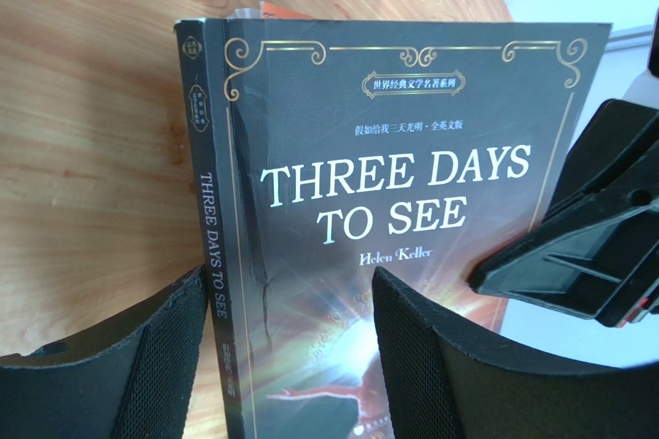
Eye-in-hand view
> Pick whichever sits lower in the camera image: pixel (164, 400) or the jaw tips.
pixel (164, 400)
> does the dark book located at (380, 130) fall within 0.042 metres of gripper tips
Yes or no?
no
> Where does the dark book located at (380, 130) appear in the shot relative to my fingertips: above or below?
above
